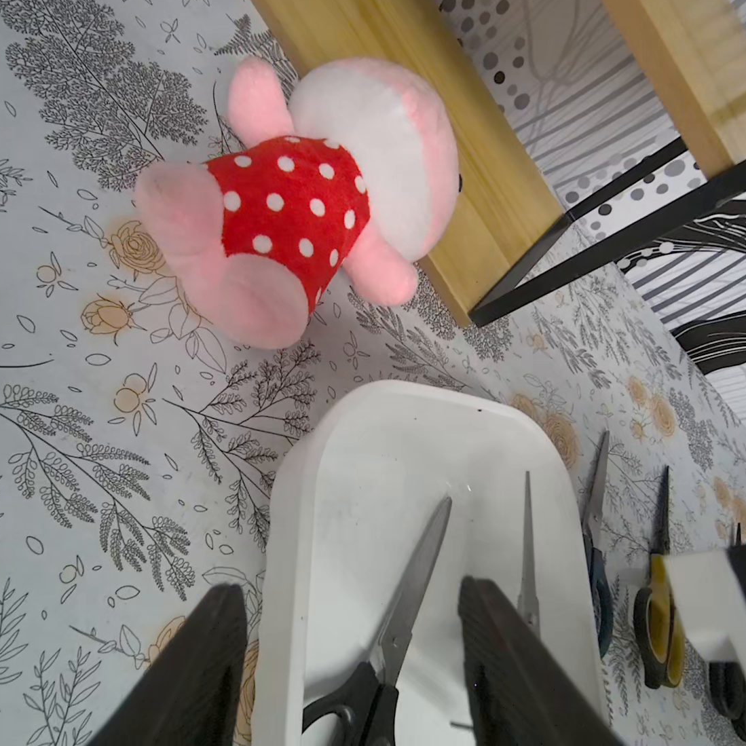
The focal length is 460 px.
Relative to the gripper's current aim, how far over and up or down is the black scissors near column 362, row 702? Use a full sentence.
Answer:
Lining the jaws up with the black scissors near column 362, row 702 requires a translation of 0.007 metres to the right and 0.145 metres down.
fingertips to the black scissors near column 362, row 702, forward component along the tool axis only? Use a full sentence.
Answer:
Moving straight along its axis, the tool tip reaches the level of the black scissors near column 362, row 702 after 0.056 metres.
Quick check: fingertips to the dark blue scissors near column 602, row 467, along the approach axis, how far? Use a full sentence.
Answer:
The forward distance from the fingertips along the gripper's axis to the dark blue scissors near column 602, row 467 is 0.220 metres.
Relative to my gripper, is the dark blue scissors near column 602, row 467 on the left or the right? Use a full sentence.
Answer:
To grasp the dark blue scissors near column 602, row 467, the jaws have to slide right.
